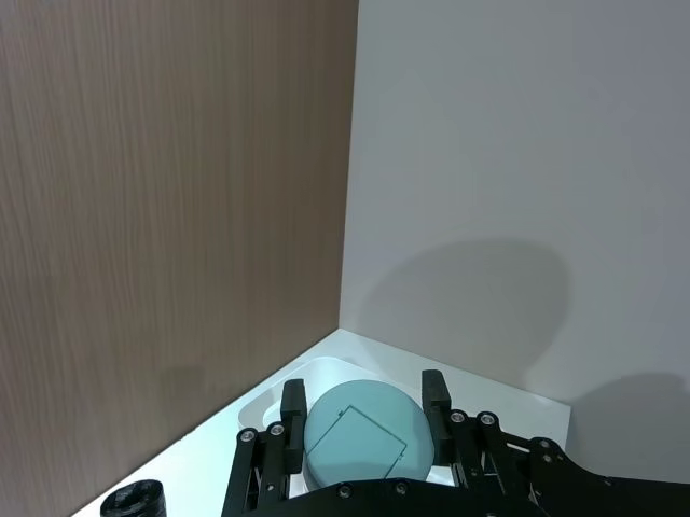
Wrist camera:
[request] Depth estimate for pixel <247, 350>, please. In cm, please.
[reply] 71.8 centimetres
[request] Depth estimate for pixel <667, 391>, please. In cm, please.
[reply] 68.5 centimetres
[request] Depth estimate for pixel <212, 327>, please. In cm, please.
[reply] 63.6 centimetres
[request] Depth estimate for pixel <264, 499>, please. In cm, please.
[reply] 14.2 centimetres
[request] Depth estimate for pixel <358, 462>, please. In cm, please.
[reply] 15.4 centimetres
